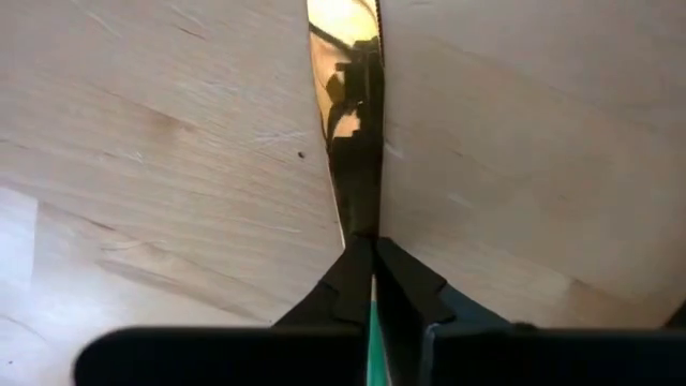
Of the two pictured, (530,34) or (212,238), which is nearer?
(530,34)

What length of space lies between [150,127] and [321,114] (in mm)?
50

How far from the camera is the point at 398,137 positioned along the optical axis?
9.3 centimetres

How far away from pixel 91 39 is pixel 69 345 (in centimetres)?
10.9

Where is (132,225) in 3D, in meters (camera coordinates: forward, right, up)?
(0.110, -0.066, -0.011)

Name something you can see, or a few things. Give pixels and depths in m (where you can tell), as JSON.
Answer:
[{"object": "teal handle", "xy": [375, 356]}, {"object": "gold blade", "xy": [348, 128], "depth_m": 0.090}]

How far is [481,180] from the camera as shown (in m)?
0.093

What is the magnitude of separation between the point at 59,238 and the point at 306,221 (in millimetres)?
84

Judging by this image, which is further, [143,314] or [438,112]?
[143,314]

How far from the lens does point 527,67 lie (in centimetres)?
8.5

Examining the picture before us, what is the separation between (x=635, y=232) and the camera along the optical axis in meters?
0.093

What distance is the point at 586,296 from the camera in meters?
0.099

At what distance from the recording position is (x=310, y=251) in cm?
10.4

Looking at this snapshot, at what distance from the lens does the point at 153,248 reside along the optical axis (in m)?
0.111

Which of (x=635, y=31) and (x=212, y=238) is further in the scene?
(x=212, y=238)

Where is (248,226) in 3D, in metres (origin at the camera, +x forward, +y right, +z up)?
(0.105, -0.028, -0.010)

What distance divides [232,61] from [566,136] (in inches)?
3.47

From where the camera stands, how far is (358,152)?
0.092 m
